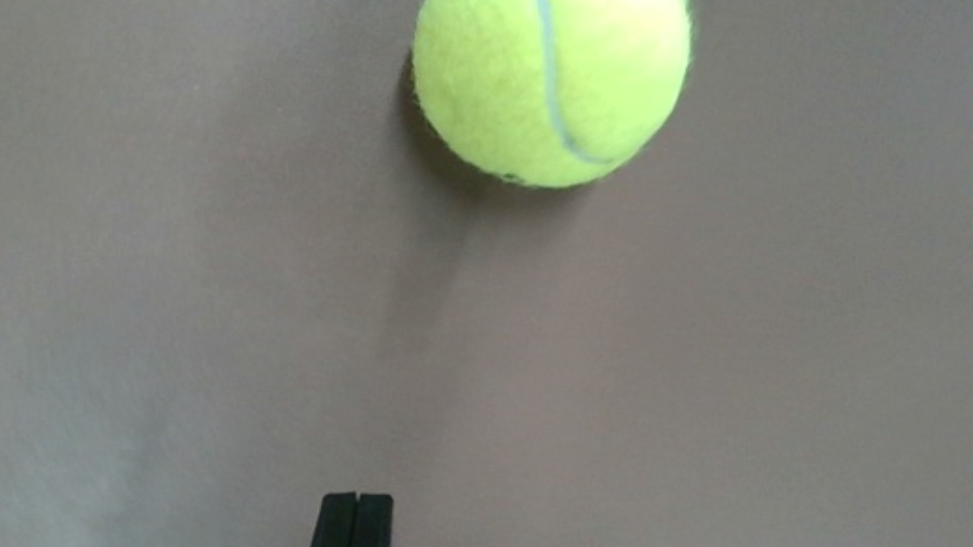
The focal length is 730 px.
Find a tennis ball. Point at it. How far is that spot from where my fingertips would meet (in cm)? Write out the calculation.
Where the fingertips would meet: pixel (358, 537), depth: about 16.4 cm
Tennis ball: pixel (549, 55), depth: about 15.7 cm
Ahead = object depth - fingertip depth = 15.7 - 16.4 = -0.7 cm
Right of the fingertips: about 4.2 cm
Down from the fingertips: about -10.8 cm
Total distance = sqrt(ahead^2 + right^2 + down^2) = sqrt((-0.7)^2 + 4.2^2 + (-10.8)^2) = 11.6 cm
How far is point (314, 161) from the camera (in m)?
0.210
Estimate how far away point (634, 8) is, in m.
0.157
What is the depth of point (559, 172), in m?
0.179
